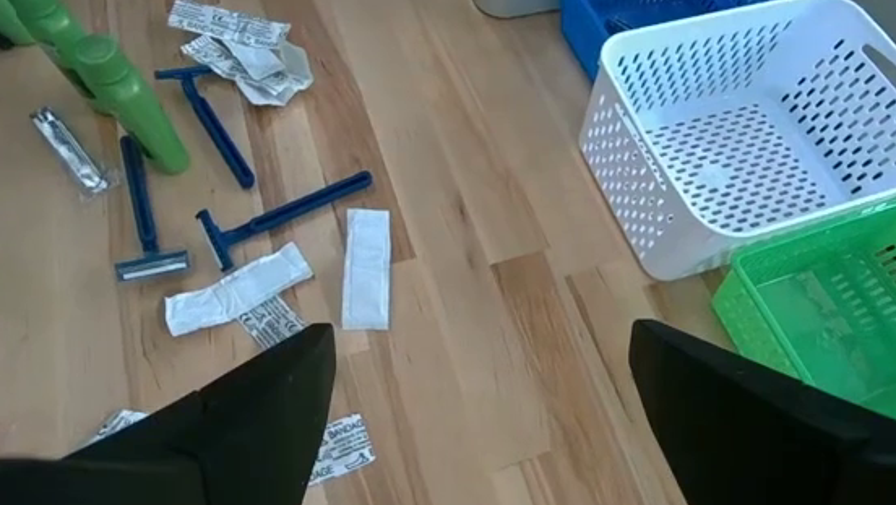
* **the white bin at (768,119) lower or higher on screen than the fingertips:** higher
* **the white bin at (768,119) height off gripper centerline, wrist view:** up: 0.7 cm
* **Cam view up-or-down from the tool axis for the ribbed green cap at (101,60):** up
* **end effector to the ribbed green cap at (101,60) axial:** 20.0 cm
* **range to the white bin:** 40.9 cm
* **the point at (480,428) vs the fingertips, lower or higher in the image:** lower
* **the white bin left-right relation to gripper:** right
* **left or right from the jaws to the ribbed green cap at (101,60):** left
